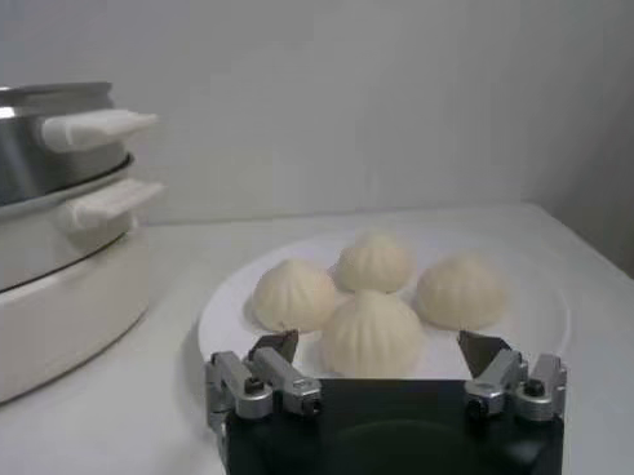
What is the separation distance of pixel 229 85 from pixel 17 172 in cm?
36.5

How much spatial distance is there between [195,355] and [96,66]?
47.1 cm

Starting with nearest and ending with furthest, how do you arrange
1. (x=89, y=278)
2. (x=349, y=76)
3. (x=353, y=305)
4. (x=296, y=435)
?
(x=296, y=435), (x=353, y=305), (x=89, y=278), (x=349, y=76)

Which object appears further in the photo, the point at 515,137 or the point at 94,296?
the point at 515,137

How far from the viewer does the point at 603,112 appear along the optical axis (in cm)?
58.3

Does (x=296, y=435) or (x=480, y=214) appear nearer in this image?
(x=296, y=435)

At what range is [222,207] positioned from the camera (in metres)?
0.687

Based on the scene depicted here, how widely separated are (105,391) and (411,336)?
0.793ft

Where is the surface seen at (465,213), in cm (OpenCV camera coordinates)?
(23.0, -3.7, 63.3)

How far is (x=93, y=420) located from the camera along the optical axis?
1.048 feet

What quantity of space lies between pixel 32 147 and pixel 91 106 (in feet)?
0.211

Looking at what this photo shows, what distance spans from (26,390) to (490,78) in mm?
625

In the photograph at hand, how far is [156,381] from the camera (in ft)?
1.146

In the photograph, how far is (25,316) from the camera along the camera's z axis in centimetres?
32.8

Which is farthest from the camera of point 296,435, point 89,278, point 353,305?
point 89,278

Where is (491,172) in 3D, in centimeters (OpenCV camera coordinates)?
(27.1, -10.1, 63.2)

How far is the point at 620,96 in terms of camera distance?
1.874ft

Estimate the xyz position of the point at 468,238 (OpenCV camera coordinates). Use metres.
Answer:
(0.185, 0.001, 0.501)

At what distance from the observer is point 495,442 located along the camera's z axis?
0.126 meters

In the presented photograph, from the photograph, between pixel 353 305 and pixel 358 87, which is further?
pixel 358 87

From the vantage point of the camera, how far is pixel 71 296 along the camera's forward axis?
1.155 feet

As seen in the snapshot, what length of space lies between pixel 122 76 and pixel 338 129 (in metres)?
0.316

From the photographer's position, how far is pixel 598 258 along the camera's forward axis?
0.456 m
